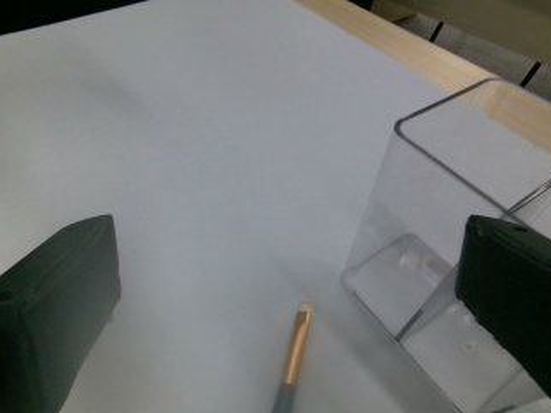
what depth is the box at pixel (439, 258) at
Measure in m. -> 0.133 m
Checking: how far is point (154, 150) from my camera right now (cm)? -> 25.7 cm
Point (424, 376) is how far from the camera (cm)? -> 17.1 cm
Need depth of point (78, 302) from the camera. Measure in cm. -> 6.2 cm
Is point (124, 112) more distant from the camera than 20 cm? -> yes
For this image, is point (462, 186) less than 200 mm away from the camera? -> yes
